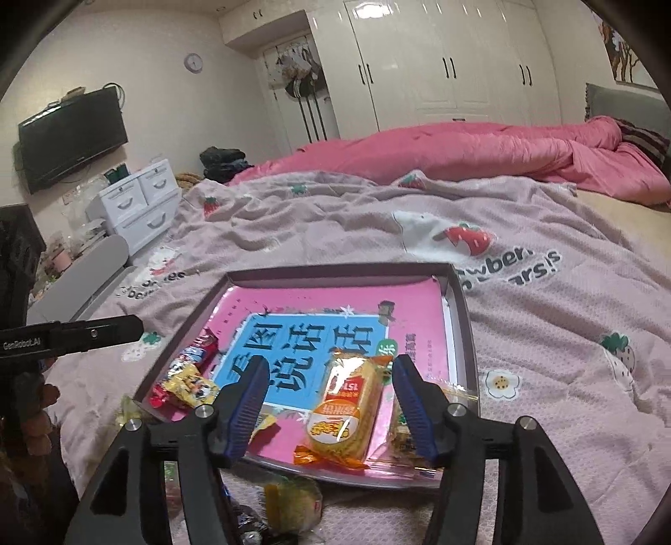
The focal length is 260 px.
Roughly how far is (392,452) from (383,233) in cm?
31.0

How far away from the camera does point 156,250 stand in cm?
54.8

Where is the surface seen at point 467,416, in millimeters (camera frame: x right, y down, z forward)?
(44, 40, 69)

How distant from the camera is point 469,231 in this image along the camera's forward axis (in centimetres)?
29.3

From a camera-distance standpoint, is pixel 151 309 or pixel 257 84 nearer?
pixel 151 309

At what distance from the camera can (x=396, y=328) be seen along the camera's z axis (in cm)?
24.5

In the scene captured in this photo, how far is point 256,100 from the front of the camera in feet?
7.845

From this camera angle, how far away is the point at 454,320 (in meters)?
0.225

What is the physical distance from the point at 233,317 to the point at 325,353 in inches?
5.59

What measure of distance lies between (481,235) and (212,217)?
62.4 cm

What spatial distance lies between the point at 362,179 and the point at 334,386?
1.755ft

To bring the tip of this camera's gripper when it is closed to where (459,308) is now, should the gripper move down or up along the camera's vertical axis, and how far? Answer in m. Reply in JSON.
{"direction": "up", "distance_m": 0.022}

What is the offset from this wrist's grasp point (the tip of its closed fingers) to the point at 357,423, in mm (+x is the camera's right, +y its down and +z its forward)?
(15, 48, 23)

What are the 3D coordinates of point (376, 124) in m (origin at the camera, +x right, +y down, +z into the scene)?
(0.430, -1.624, 2.074)

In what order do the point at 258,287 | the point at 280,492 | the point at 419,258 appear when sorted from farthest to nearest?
the point at 258,287 → the point at 419,258 → the point at 280,492

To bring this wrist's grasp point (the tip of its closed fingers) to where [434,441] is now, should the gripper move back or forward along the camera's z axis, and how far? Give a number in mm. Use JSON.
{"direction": "back", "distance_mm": 65}

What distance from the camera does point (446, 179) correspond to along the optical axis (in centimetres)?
54.9

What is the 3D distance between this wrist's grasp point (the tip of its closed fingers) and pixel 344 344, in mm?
115

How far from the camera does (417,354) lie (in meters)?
0.215

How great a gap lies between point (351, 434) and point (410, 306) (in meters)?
0.154

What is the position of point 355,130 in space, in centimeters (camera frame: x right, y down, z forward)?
(23.2, -160.1, 216.0)

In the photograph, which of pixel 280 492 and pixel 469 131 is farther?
pixel 469 131

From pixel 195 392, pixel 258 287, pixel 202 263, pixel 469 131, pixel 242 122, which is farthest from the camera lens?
pixel 242 122

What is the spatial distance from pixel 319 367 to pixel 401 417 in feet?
0.319

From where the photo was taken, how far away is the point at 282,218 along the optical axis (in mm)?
484

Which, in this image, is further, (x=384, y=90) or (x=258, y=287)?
(x=384, y=90)

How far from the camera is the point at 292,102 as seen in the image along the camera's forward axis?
256.1 cm
